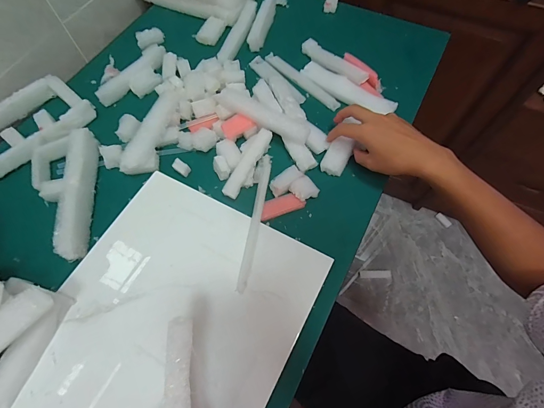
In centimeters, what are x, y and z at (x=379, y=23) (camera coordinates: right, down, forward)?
(20.8, -35.1, 60.7)

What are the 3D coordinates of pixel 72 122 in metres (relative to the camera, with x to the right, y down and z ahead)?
(-0.327, -0.134, 0.511)

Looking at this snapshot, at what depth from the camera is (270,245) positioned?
421mm

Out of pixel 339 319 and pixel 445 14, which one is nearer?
pixel 339 319

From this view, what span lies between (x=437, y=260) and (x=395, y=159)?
3.017 feet

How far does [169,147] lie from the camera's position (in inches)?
19.66

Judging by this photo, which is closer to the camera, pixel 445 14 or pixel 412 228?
pixel 445 14

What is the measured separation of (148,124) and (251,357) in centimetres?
36.3

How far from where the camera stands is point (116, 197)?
47.0 centimetres

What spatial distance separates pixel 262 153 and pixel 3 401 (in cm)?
42.6

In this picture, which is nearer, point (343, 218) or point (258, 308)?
point (258, 308)

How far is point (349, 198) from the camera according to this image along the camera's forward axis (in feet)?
1.58

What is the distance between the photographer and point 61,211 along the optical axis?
1.369 ft

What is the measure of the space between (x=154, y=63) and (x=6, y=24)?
0.22 m

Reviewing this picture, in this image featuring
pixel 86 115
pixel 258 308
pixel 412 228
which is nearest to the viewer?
pixel 258 308

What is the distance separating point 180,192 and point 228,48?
29.4cm

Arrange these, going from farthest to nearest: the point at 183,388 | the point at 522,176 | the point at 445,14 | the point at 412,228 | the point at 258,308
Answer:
the point at 412,228
the point at 522,176
the point at 445,14
the point at 258,308
the point at 183,388

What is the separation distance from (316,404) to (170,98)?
21.00 inches

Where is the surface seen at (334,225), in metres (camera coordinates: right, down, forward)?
(0.097, 0.033, 0.484)

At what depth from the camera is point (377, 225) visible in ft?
4.10

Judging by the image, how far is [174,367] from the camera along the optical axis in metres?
0.28

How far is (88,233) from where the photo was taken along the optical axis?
44.0 centimetres

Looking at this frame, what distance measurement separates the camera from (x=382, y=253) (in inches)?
45.55
